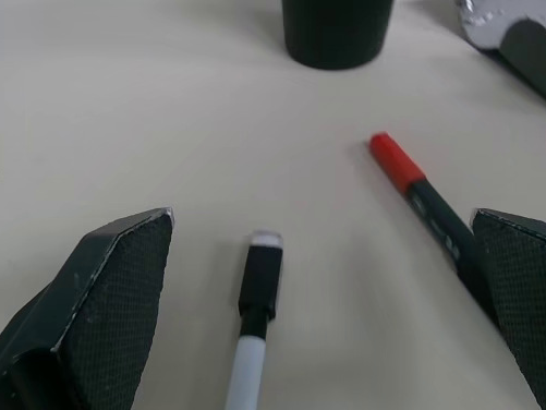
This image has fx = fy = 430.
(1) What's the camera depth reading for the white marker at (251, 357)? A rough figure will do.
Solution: approximately 131 mm
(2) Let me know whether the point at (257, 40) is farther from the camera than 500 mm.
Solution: nope
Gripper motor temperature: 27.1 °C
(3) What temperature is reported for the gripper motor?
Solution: 27.1 °C
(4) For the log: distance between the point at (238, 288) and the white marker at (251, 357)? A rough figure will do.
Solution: approximately 27 mm
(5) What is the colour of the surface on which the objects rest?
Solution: The surface is off-white.
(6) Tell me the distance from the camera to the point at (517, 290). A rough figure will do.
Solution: approximately 82 mm
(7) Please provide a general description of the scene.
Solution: Two markers lie on a flat, plain surface between the fingers of a gripper. The lower part of a rounded container is visible at the top of the view, and another object is partly visible in the upper right corner.
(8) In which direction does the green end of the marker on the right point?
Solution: The end of that marker is red rather than green, and it points towards the upper left.
